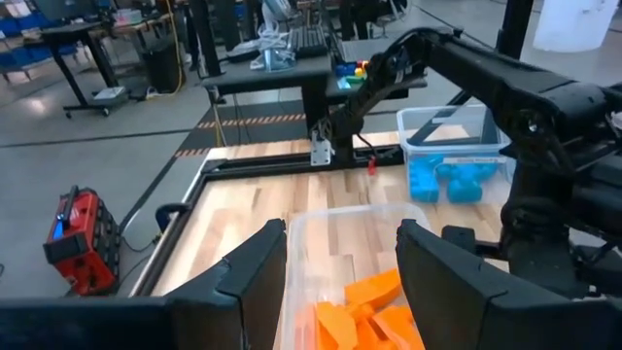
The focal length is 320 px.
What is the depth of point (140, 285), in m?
0.561
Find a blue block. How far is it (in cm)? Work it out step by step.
Position in the image: (465, 192)
Edge pixels: (447, 190), (482, 192)
Span in the image = sqrt((482 - 447)**2 + (192 - 190)**2) = 35 px
True span ~ 6.8 cm
Distance from the camera = focal length * true span / span in the image = 320 * 6.8 / 35 = 62.2 cm
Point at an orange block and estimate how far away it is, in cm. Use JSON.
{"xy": [376, 290], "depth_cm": 47.1}
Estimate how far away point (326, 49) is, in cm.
117.7
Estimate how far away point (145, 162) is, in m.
2.803
